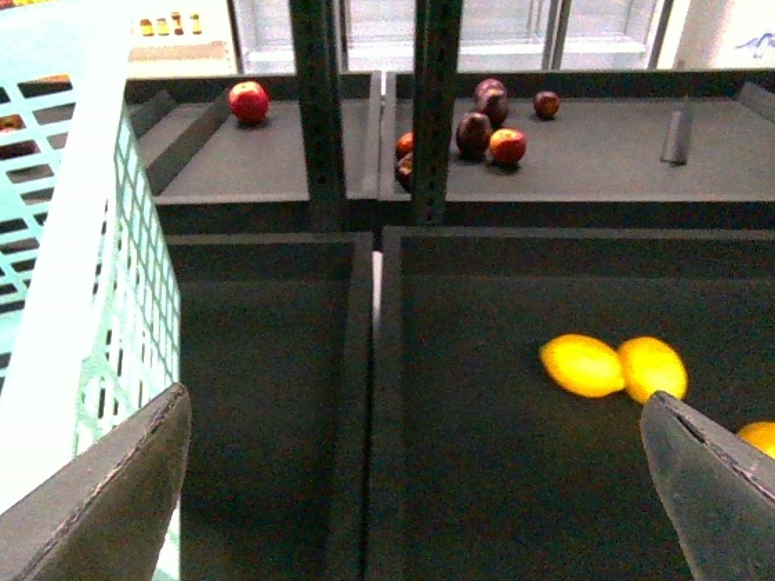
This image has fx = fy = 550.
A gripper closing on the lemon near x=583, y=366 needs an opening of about 8.0 cm.
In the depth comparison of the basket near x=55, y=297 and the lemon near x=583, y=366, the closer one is the basket.
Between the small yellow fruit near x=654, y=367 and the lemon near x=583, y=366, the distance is 7.1 cm.
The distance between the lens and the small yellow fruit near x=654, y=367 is 58.0 cm.
